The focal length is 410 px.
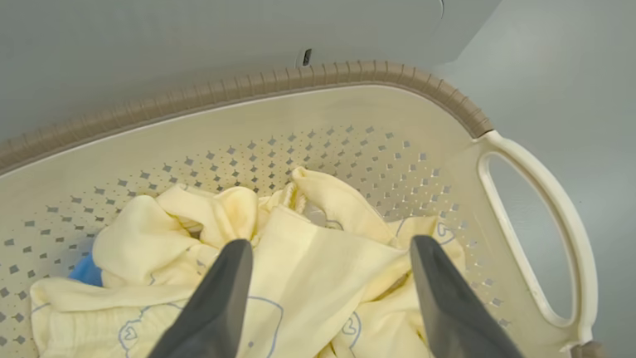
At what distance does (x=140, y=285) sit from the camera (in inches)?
8.88

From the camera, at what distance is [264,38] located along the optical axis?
8.94 inches

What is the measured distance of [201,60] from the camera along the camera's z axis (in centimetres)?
22.4

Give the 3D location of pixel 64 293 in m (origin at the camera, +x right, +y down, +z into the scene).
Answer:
(-0.132, 0.060, 0.213)

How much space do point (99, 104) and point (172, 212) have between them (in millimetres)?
72

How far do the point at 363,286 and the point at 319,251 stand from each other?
30 mm

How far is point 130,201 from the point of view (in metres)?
0.23

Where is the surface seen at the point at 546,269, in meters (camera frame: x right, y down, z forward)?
(0.197, 0.078, 0.344)

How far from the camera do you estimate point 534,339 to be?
198 mm

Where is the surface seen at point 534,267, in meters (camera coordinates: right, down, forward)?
(0.184, 0.075, 0.342)

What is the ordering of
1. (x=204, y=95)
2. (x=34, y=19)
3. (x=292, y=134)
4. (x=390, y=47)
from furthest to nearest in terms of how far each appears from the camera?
(x=390, y=47) > (x=292, y=134) > (x=204, y=95) > (x=34, y=19)

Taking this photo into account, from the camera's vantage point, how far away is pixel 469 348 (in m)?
0.07

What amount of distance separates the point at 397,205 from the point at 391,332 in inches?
3.22

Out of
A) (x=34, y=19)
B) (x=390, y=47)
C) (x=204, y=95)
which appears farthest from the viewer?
(x=390, y=47)

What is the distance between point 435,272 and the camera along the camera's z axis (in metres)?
0.09

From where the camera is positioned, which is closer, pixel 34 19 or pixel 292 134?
pixel 34 19

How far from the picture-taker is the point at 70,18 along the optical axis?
0.17 meters

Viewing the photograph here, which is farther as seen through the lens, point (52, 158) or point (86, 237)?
point (86, 237)

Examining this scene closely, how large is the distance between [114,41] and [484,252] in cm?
21.6

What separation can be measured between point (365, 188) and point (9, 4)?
0.21m

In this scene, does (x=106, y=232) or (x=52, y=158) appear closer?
(x=52, y=158)

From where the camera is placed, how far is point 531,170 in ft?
0.61

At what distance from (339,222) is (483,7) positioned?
7.22 inches
